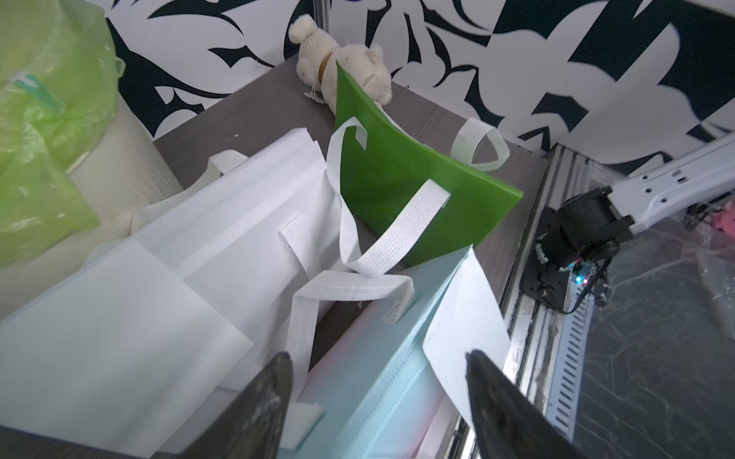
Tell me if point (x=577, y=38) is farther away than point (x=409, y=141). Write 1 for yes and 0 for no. 1
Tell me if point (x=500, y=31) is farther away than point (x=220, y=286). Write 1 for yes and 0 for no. 1
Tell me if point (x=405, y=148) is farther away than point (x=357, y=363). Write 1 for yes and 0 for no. 1
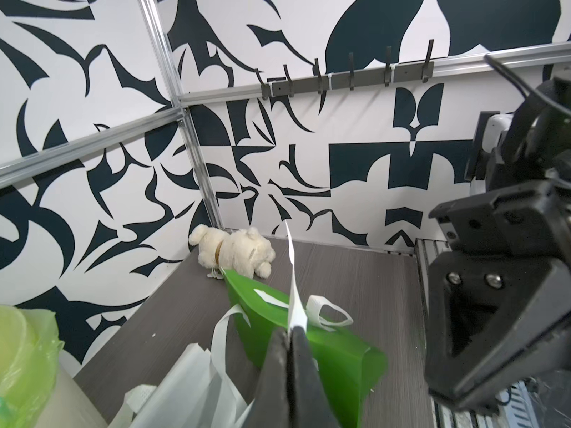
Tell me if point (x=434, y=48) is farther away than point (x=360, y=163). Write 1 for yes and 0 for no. 0
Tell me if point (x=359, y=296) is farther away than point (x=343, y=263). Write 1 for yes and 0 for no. 0
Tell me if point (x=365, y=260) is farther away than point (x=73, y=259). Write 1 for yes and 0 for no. 1
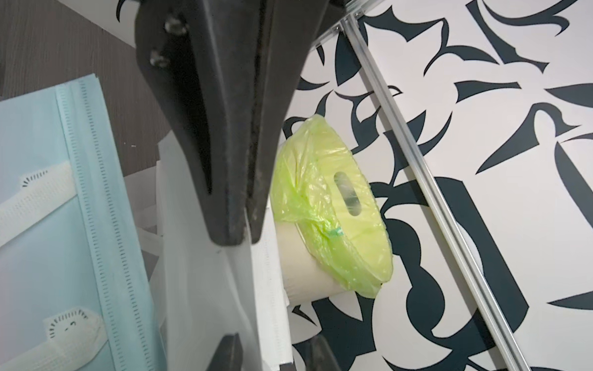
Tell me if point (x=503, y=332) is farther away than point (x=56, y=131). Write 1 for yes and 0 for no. 1
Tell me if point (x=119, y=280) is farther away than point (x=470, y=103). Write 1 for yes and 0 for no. 0
